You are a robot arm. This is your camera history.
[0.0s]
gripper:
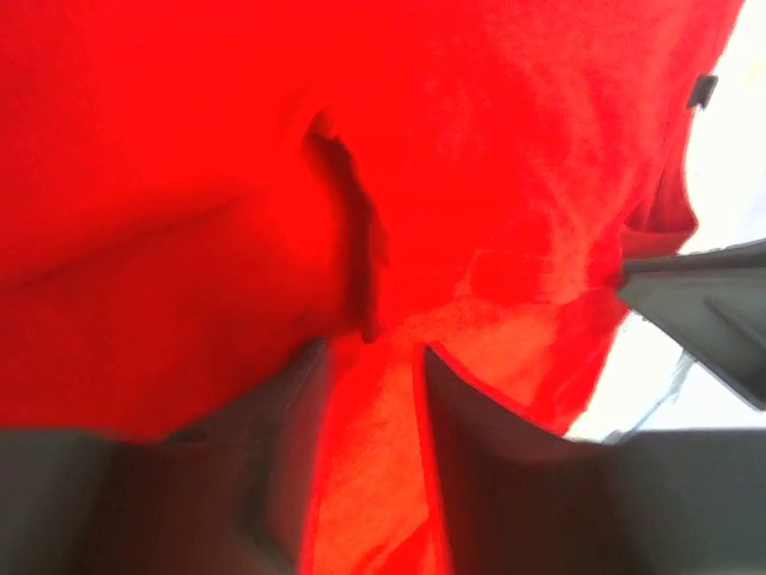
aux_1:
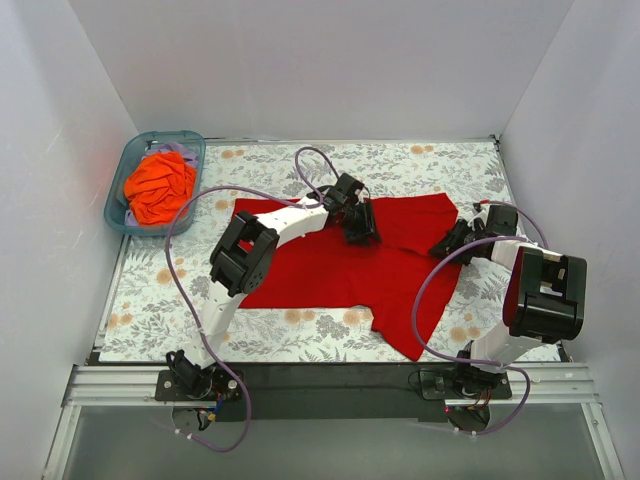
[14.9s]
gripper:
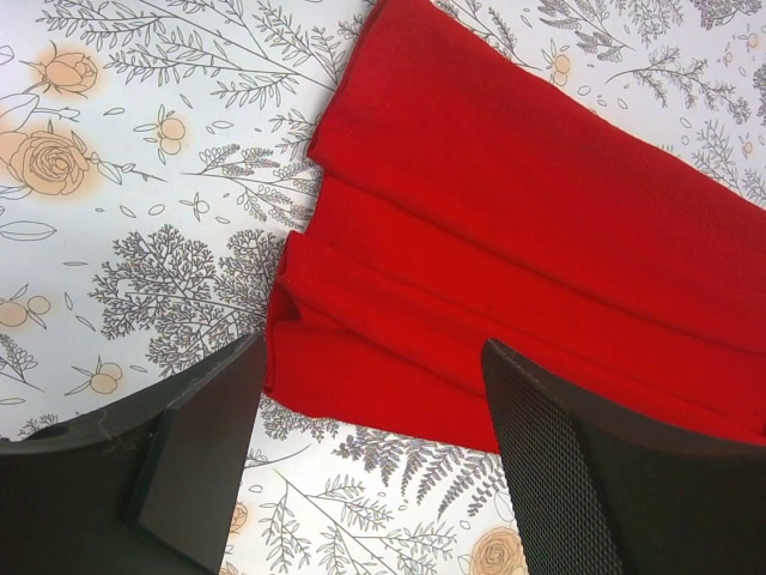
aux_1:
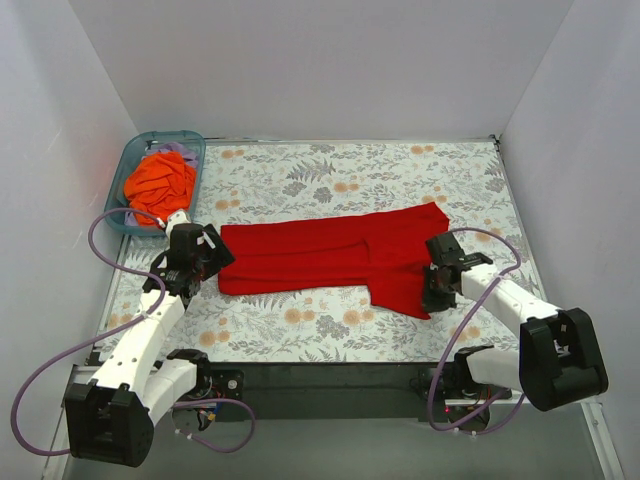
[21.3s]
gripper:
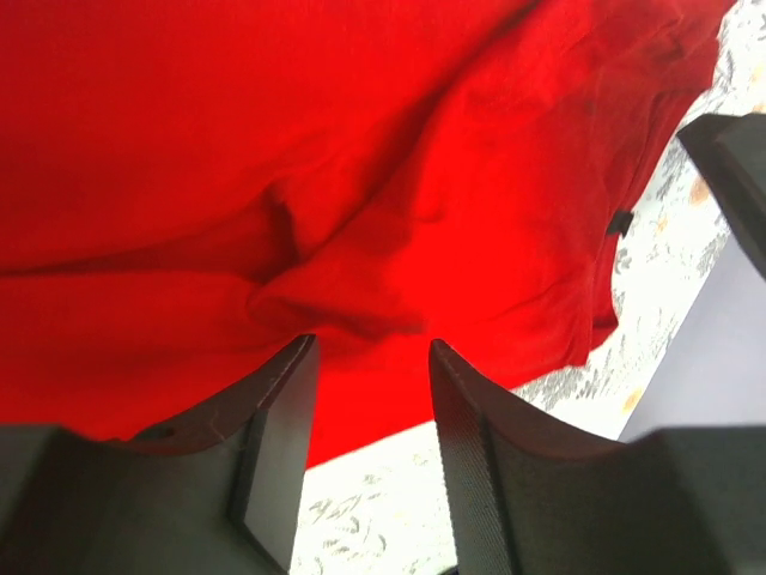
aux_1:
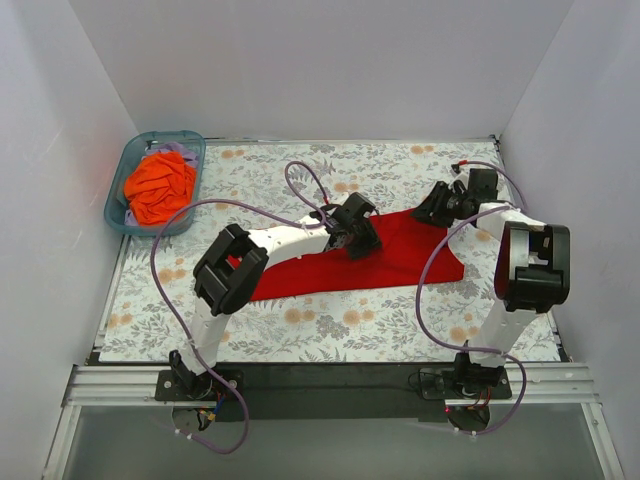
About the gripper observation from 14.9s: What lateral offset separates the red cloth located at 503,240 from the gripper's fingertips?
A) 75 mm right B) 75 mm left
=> A
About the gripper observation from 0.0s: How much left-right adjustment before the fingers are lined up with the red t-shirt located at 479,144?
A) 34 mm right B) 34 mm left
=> A
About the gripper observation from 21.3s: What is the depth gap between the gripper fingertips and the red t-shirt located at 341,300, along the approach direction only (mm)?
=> 19 mm
